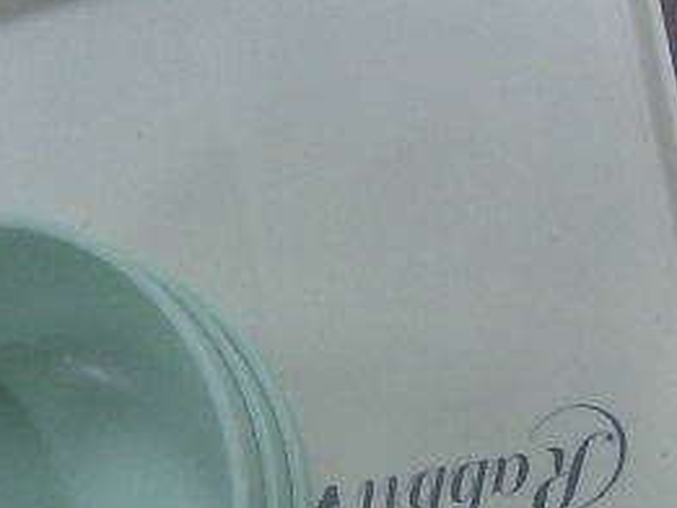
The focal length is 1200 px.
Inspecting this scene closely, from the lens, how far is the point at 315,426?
0.33m

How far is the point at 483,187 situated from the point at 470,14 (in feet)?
0.16

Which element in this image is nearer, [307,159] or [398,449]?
[398,449]

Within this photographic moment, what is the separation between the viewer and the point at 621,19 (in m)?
0.32

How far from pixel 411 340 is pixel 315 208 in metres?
0.05

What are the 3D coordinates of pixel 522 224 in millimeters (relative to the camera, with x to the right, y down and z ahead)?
(49, -8, 321)

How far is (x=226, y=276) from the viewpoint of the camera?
342 mm

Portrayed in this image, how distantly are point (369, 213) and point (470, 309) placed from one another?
39 millimetres

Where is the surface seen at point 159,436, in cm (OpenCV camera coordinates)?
(-4.5, 4.6, 30.0)

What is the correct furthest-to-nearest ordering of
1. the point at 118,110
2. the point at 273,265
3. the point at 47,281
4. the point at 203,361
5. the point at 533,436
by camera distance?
the point at 118,110, the point at 273,265, the point at 533,436, the point at 47,281, the point at 203,361

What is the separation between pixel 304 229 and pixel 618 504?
0.11 meters

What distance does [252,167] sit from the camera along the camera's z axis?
34.5 cm

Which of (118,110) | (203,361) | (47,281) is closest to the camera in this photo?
(203,361)

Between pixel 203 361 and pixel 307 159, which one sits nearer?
pixel 203 361

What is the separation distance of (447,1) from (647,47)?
56mm

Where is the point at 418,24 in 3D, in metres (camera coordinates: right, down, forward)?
(0.022, -0.063, 0.339)

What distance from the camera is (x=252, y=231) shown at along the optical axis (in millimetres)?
342

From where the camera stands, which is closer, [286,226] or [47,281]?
[47,281]

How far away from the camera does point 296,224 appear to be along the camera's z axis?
0.34 m

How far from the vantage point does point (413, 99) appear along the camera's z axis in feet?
1.10

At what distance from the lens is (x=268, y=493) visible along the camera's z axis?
25.4 centimetres

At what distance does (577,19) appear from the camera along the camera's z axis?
32.7 cm
